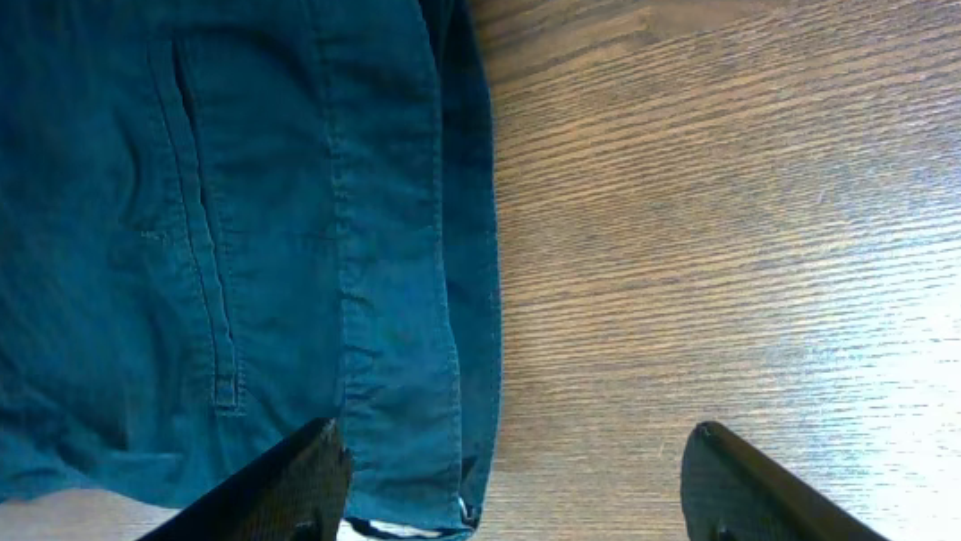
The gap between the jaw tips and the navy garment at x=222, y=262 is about 17 centimetres.
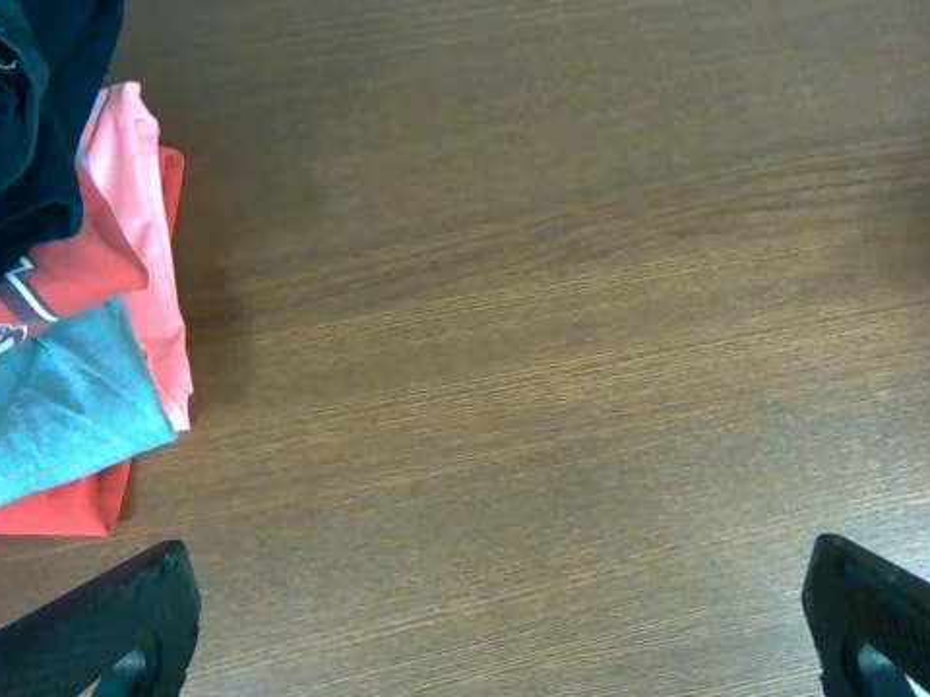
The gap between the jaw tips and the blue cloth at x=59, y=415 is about 26 centimetres.
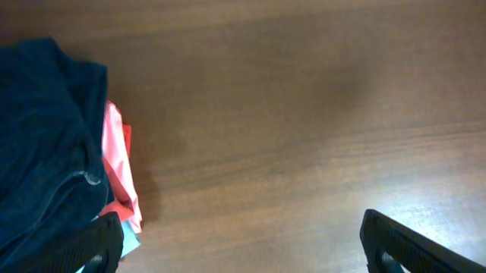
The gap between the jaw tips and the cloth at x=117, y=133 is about 33 centimetres.
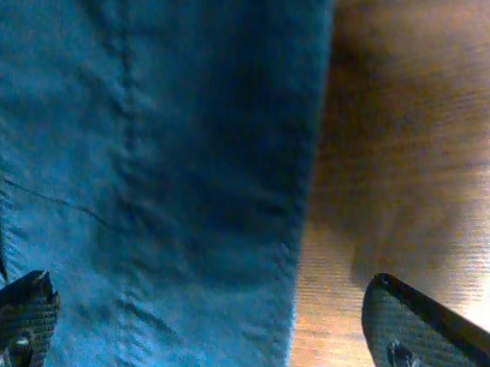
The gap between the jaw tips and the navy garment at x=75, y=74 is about 8 centimetres.
